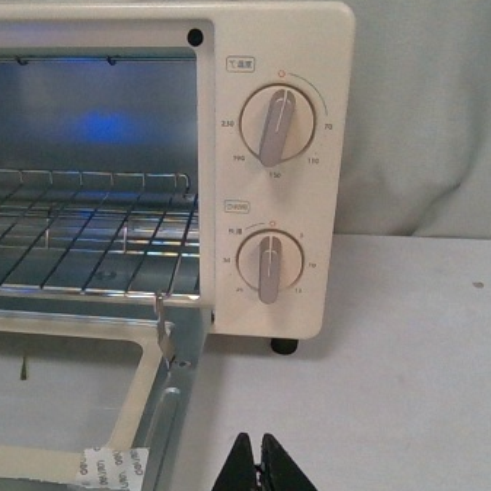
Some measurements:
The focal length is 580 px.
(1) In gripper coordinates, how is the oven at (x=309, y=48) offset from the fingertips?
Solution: right: 4.3 centimetres, up: 4.5 centimetres and forward: 20.6 centimetres
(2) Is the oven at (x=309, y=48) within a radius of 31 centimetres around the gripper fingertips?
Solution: yes
